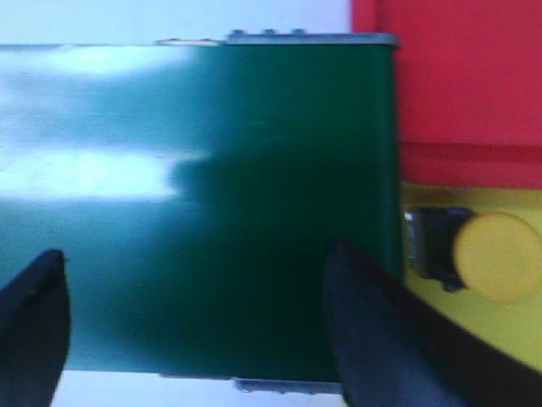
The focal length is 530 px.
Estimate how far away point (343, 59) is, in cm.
24.5
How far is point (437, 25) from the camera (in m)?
0.314
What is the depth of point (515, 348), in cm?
30.3
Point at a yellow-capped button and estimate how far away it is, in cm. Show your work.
Position in the image: (498, 249)
Endpoints: (498, 213), (498, 301)
Apparent size = 301 − 213 = 88 px
Actual size ≈ 3.7 cm
Distance = focal length × actual size ÷ apparent size = 530 × 3.7 ÷ 88 = 22.3 cm
